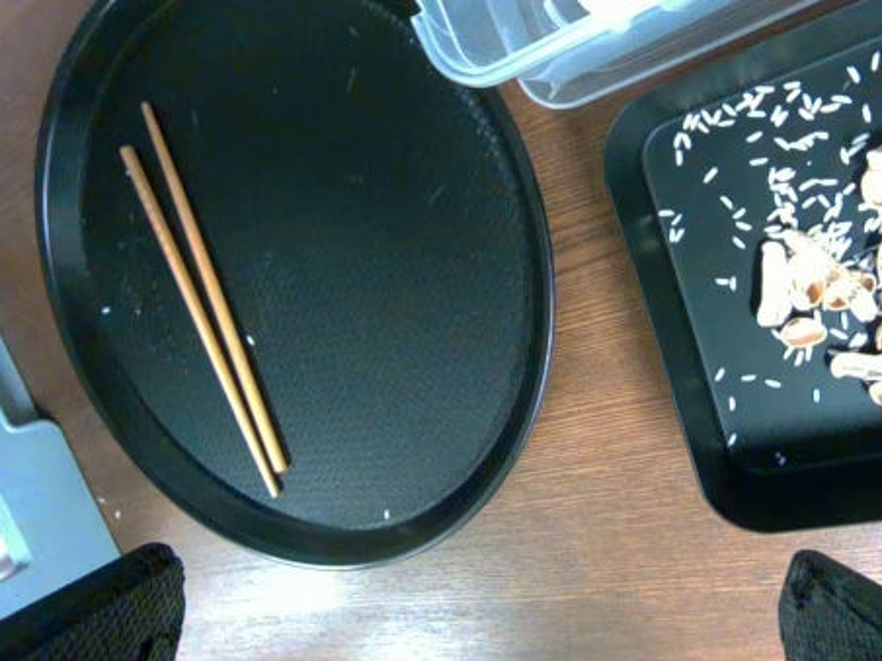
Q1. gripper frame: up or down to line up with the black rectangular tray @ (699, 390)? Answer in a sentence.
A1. You'd move down.

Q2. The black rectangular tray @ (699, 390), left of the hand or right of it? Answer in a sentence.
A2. I'm going with right.

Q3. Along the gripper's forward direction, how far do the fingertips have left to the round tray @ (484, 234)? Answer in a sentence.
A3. It's 24.2 cm.

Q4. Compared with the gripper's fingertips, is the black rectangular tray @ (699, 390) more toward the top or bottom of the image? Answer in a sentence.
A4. The black rectangular tray @ (699, 390) is nearer the top of the image than the gripper's fingertips.

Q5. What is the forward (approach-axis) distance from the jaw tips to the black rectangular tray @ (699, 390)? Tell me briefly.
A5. Still 18.7 cm.

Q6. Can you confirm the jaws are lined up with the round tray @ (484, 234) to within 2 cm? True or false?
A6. true

